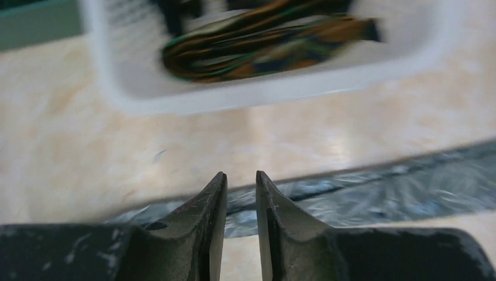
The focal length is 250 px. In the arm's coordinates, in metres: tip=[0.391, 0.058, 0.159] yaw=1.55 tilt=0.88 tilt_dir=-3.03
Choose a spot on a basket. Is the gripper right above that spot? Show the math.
Basket: at (420, 23)
Going straight down, the gripper lands at: (263, 160)
Error right in the image ≈ 0.118 m
Error up in the image ≈ 0.102 m
Image right, in the arm's axes = (cos(yaw), sin(yaw)) = (cos(1.55), sin(1.55)) = (0.021, 1.000)
Image up, in the arm's axes = (-sin(yaw), cos(yaw)) = (-1.000, 0.021)
Move = error right * image right + error up * image up = 0.118 * (0.021, 1.000) + 0.102 * (-1.000, 0.021) = (-0.100, 0.120) m
Goal = tip + move = (0.391, 0.058) + (-0.100, 0.120) = (0.291, 0.178) m
Length of the move = sqrt((-0.100)^2 + 0.120^2) = 0.156 m
Lined up (within 0.02 m)? 0.156 >= 0.02, so no
